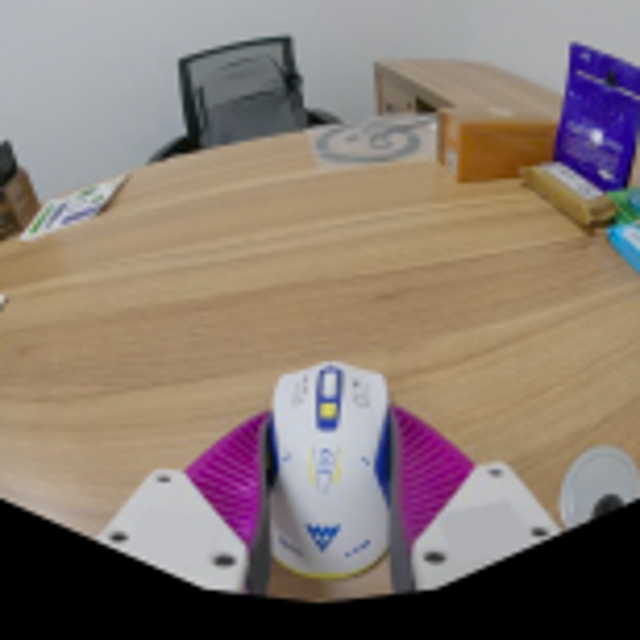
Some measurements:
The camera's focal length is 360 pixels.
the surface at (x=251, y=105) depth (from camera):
0.964m.
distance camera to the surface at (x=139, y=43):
1.092m.
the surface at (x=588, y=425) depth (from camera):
0.176m.
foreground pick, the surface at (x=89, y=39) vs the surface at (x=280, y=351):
The surface at (x=280, y=351).
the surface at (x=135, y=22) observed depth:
1.010m.
